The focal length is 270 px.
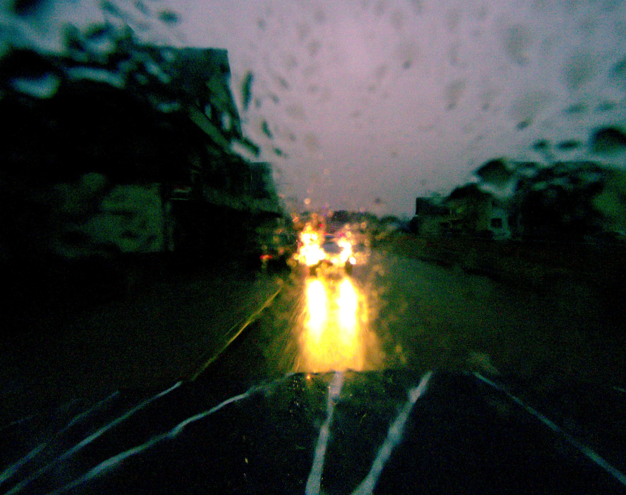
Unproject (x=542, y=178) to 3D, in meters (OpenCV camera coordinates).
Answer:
(27.03, -8.00, 28.53)

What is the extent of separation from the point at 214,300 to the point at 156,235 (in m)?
5.14

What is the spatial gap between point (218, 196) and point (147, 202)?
2.71 m

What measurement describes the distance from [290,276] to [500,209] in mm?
36752

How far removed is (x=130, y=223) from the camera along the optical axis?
10.7 meters

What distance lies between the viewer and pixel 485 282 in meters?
7.97

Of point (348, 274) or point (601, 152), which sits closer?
point (348, 274)

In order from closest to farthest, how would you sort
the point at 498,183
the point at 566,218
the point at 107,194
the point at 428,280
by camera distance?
the point at 428,280, the point at 107,194, the point at 566,218, the point at 498,183

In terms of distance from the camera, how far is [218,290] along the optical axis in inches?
334

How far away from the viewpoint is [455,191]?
47.1 metres

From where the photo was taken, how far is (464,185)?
44791mm

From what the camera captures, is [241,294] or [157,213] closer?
[241,294]

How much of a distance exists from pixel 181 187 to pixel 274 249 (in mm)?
4102

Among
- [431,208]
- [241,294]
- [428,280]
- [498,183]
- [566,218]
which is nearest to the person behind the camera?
[241,294]

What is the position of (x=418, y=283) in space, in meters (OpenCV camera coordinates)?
(3.32, 1.14, 8.10)

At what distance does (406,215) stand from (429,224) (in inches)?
1021

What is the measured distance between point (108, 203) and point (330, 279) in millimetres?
8712

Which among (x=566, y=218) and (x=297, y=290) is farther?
(x=566, y=218)

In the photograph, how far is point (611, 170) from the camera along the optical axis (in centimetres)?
1987

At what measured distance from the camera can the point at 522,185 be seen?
3034 centimetres

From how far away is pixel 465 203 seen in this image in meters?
44.8

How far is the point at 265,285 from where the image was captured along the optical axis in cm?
923

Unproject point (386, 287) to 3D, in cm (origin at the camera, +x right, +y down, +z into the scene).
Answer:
(225, 119, 788)
